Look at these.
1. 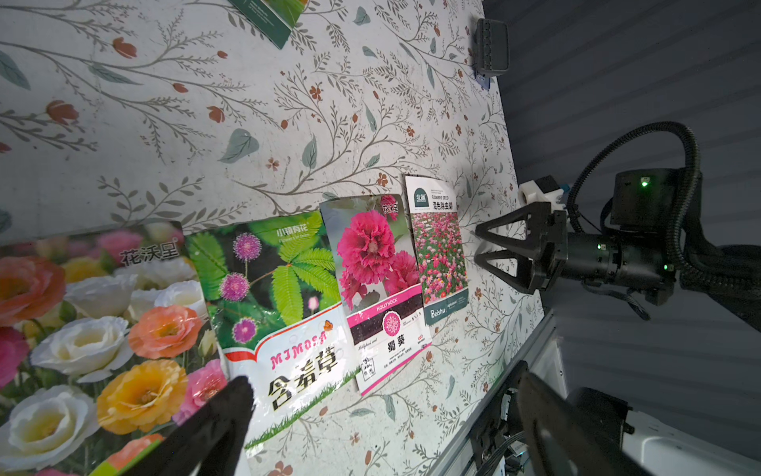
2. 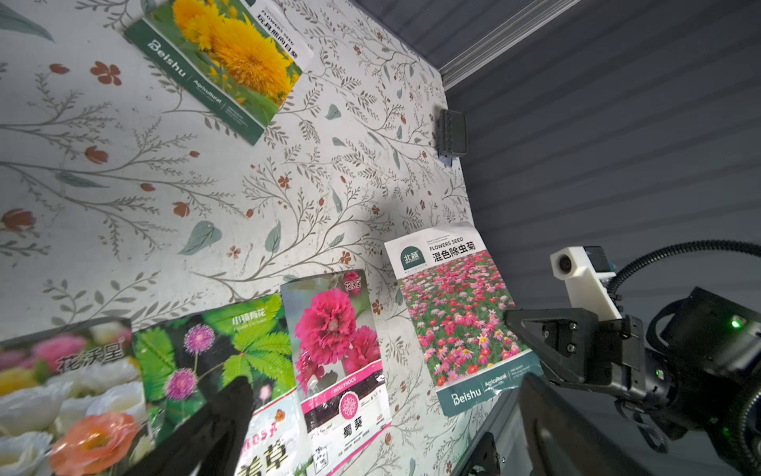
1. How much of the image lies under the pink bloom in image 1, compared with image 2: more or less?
more
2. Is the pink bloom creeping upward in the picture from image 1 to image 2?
no
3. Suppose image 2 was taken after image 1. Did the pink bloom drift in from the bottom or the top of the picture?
the top
